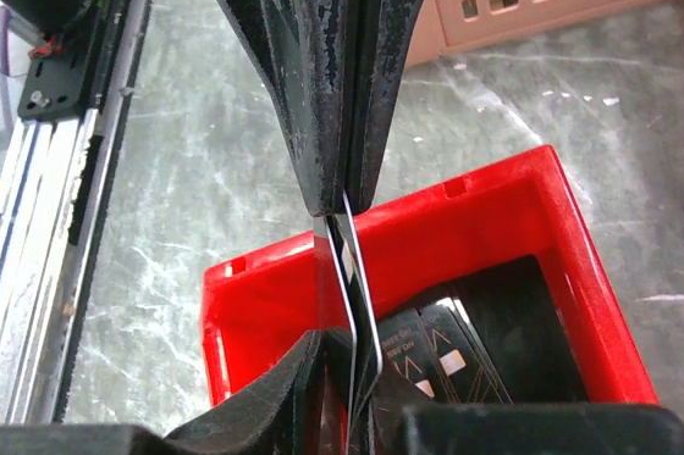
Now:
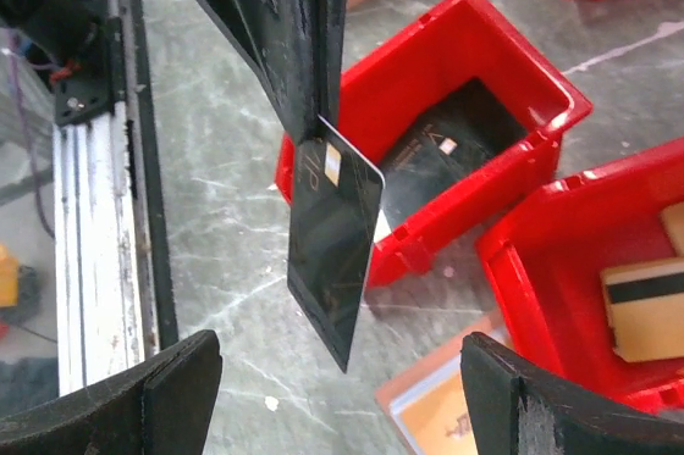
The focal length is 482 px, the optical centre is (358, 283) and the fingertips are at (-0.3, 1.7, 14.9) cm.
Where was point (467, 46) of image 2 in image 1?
[525, 224]
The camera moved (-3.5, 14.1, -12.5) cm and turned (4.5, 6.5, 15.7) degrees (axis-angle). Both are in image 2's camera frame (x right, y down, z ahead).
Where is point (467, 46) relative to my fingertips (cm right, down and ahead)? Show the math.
Same point in image 1: (525, 224)
Lens distortion: small
Corrected for the turn = (525, 224) rotated by (-4.5, -6.5, -15.7) degrees = (449, 229)
Disparity in y = 229 - 46 = 183 px
Pixels from centre = 229 - 283 = -54 px
Depth = (focal length × move down - pixels from centre × move ahead) / disparity = (482 × 14.1 - (-54) × (-12.5)) / 183 = (6796.2 - 675) / 183 = 6121.2 / 183 = 33.4 cm
Right of the camera ≈ 7.6 cm
Down from the camera ≈ -16.6 cm
From the fingertips = (right, down, depth) - fingertips = (7.6, -16.6, 33.4) - (-0.3, 1.7, 14.9) = (7.9, -18.3, 18.5) cm
Is that point where the fingertips would close? no
